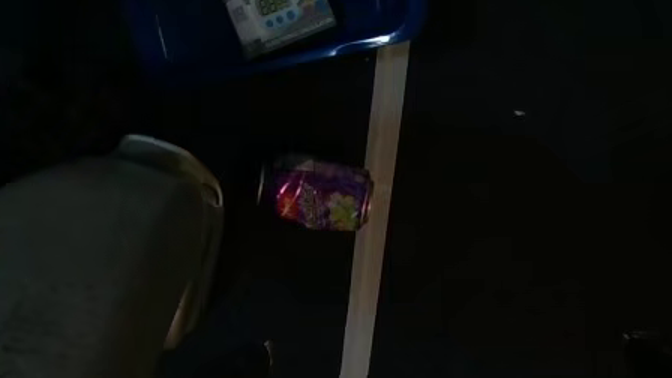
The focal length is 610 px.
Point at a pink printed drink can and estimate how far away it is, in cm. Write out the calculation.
Pixel: (317, 192)
Opposite edges: (261, 181), (368, 206)
Size in the image = √((368 - 261)² + (206 - 181)²) = 110 px
Physical size ≈ 8.9 cm
Depth = focal length × physical size / size in the image = 610 × 8.9 / 110 = 49.4 cm
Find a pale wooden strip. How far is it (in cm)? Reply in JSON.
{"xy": [362, 302], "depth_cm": 56.7}
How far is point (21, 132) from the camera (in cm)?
47.2
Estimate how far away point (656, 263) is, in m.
0.602
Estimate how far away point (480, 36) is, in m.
0.523
